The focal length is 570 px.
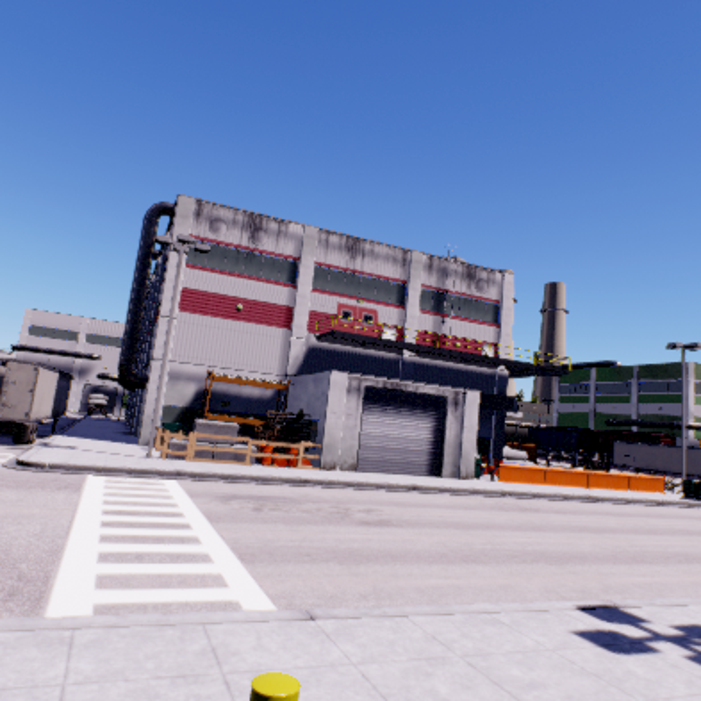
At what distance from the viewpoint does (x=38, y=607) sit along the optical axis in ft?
23.9

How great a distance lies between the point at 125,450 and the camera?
28.2m

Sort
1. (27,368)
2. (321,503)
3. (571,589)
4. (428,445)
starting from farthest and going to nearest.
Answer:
(428,445), (27,368), (321,503), (571,589)

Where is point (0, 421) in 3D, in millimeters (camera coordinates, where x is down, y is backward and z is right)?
(3366, -27601, -16550)

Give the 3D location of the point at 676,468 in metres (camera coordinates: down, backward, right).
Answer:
(11.91, -57.61, 33.16)

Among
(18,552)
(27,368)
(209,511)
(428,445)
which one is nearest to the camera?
(18,552)

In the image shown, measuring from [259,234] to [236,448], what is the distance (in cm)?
1519

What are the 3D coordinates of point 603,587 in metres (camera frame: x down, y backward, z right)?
(4.59, -11.12, 4.92)

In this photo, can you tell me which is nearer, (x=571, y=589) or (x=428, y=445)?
(x=571, y=589)

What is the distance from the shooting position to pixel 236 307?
116 feet

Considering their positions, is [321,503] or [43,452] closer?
[321,503]

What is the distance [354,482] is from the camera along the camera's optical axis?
24.0 meters

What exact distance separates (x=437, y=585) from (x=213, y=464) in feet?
56.1

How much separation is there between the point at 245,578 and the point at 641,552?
1154cm

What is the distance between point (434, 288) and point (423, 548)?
2953cm

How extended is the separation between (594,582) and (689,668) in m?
5.11

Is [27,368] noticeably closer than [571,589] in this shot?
No

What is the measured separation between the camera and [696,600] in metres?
9.64

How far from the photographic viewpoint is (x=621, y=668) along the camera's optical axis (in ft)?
20.9

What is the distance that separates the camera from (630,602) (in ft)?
29.9

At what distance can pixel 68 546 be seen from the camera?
33.8ft

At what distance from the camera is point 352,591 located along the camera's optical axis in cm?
926

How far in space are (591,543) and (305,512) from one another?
8.12 meters
